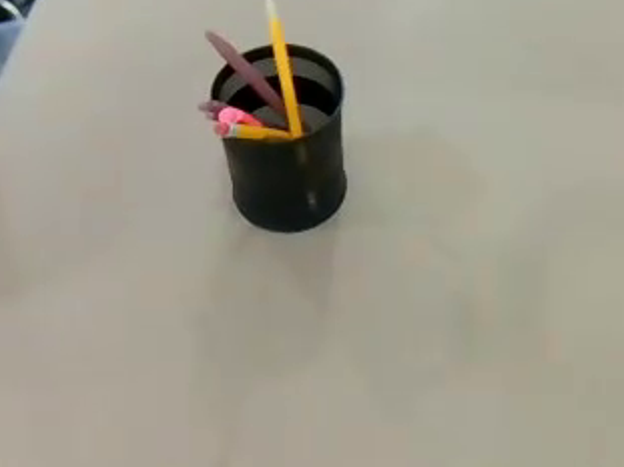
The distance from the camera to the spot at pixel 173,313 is 48 centimetres.
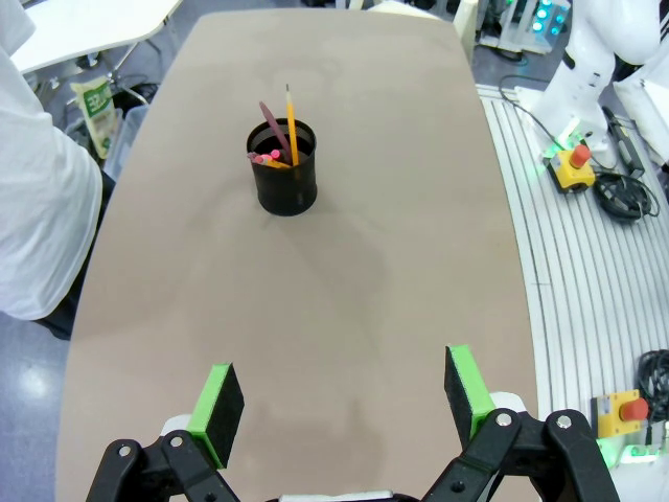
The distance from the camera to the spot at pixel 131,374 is 40 centimetres.
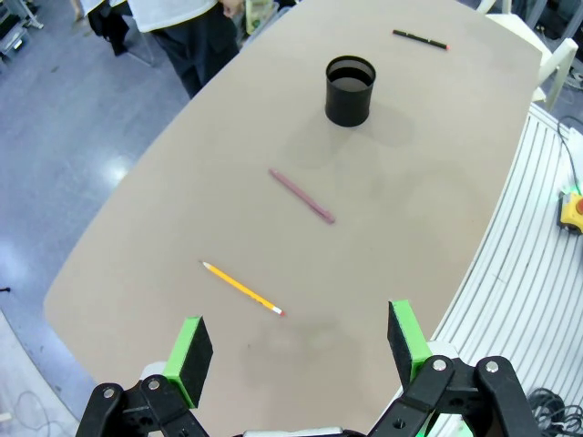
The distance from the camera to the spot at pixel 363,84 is 55 centimetres.
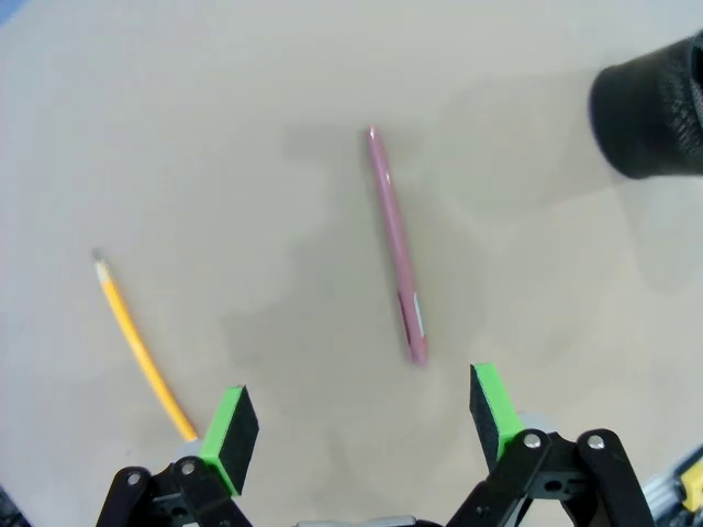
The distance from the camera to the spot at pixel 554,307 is 24 centimetres.
